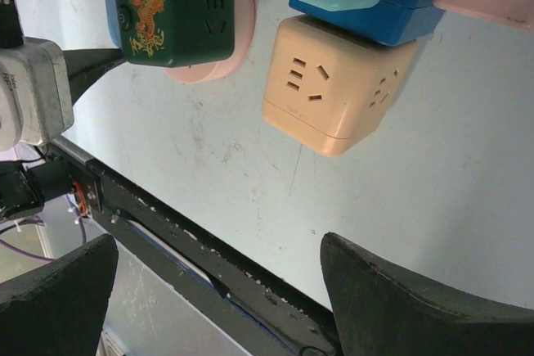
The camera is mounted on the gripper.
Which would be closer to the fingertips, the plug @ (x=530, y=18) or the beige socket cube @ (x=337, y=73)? the beige socket cube
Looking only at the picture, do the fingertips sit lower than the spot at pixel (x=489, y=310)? no
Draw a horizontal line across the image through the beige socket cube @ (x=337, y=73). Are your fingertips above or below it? below
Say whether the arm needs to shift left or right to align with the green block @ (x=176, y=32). left
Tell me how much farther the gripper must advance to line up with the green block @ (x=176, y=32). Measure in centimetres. 12.0 centimeters
